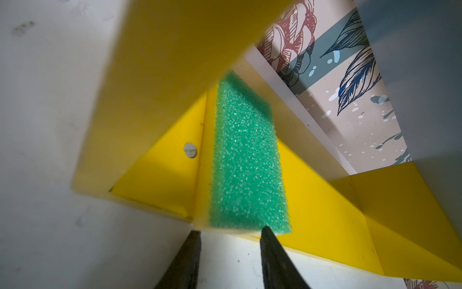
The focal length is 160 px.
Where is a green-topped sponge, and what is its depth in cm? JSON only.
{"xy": [247, 162], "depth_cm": 10.8}
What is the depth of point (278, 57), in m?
0.365
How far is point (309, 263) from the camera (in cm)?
17.6
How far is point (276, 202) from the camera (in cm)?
11.3
